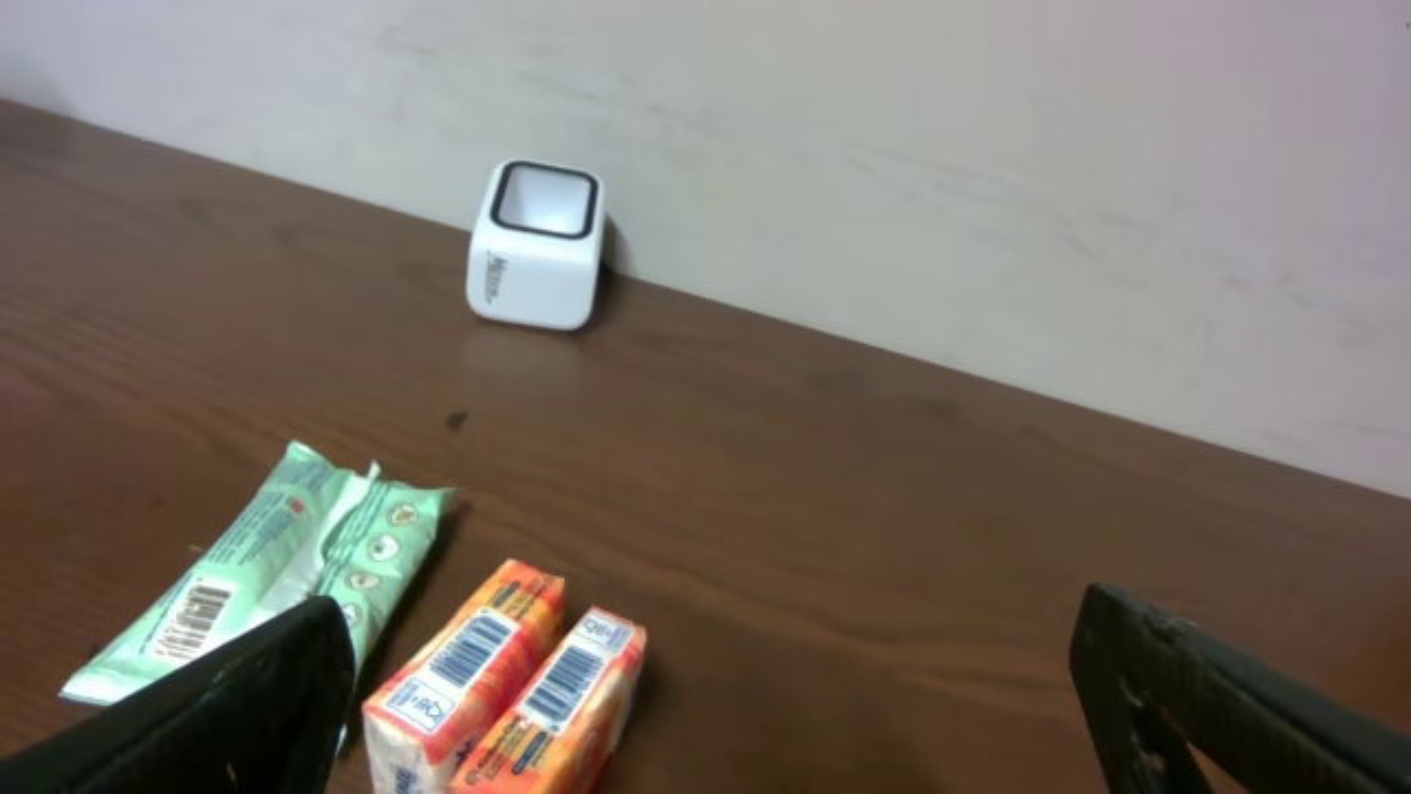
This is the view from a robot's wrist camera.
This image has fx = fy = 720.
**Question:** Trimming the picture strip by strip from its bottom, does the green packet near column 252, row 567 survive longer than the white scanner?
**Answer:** no

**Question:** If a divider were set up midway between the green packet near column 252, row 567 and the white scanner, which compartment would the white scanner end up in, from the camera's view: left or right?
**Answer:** right

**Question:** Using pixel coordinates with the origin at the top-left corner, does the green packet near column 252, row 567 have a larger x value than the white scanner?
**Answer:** no

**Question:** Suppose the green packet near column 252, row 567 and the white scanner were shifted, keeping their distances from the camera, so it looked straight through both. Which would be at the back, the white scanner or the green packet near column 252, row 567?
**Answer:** the white scanner

